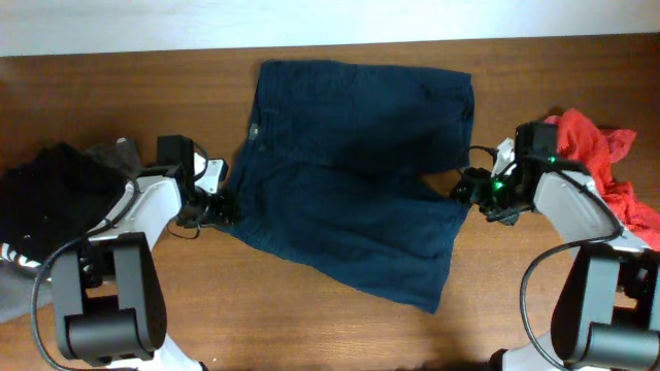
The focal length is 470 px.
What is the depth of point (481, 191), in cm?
81.0
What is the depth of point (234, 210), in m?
0.86
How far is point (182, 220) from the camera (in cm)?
85.3
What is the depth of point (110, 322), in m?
0.47
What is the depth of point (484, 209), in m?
0.83
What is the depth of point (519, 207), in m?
0.77
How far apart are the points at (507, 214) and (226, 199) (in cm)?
49.6
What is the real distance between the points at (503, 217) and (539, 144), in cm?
16.0
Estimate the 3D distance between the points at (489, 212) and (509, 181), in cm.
8.1
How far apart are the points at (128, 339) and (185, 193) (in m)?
0.27
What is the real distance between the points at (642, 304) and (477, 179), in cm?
35.4
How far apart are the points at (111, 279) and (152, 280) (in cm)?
5.6
